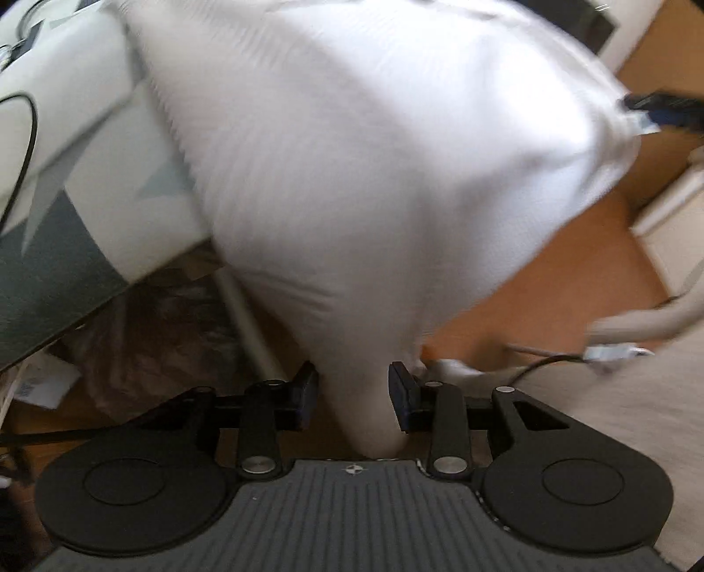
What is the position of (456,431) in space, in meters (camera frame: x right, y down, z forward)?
(0.025, 0.035, 0.073)

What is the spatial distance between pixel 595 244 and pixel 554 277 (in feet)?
1.36

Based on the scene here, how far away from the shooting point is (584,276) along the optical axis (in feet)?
4.01

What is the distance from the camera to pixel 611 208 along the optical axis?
55.68 inches

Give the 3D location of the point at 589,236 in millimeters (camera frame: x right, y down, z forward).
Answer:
(1159, -270, 1306)

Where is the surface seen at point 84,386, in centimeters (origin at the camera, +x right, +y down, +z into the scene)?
(-55.9, 19.7, 49.2)

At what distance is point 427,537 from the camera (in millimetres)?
43

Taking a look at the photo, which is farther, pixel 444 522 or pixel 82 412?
pixel 82 412

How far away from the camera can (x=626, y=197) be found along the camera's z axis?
1463 millimetres

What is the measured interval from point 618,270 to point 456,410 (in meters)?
1.78

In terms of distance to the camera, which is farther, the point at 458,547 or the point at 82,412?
the point at 82,412

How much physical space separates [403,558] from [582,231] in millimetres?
1708

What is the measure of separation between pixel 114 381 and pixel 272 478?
65.4 centimetres

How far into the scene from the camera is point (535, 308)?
112.0 centimetres

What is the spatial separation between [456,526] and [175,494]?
5.3 centimetres

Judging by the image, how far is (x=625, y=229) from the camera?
4.571 ft

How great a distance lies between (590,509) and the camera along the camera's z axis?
3.9 cm

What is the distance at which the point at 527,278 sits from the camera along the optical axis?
1156 mm

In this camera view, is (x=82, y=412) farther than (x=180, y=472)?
Yes

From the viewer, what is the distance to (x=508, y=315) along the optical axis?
1.09 metres

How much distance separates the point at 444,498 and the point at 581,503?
0.093 feet
